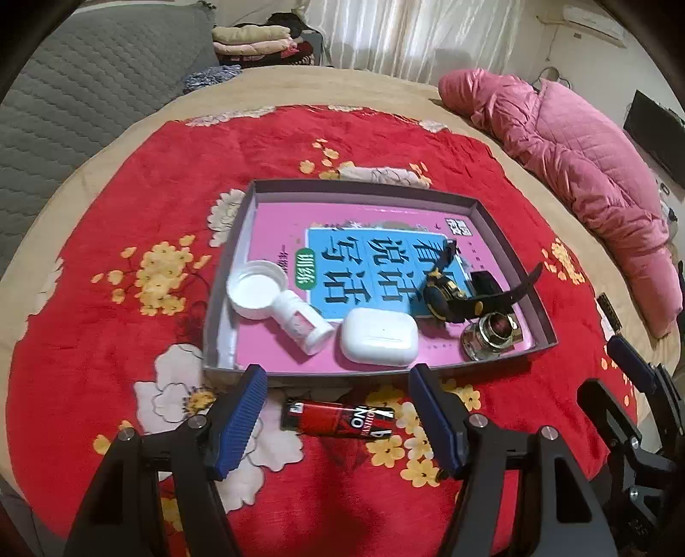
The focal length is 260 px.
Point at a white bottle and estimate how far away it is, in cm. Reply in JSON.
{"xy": [303, 324], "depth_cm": 18.0}
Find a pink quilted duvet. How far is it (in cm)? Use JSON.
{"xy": [526, 126], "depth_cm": 55.4}
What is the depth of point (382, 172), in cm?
33.8
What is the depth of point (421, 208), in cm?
32.3
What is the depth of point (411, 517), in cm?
13.4
